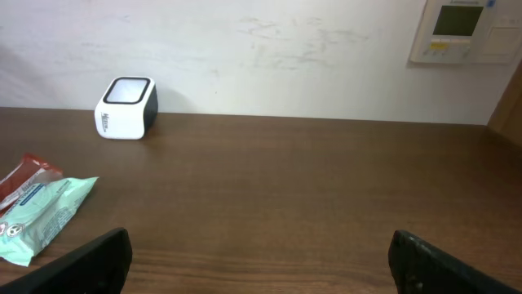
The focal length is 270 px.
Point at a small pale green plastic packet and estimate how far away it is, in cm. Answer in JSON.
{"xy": [37, 217], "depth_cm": 27.4}
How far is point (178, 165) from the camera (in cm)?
44.0
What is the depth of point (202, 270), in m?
0.272
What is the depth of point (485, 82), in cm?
59.6
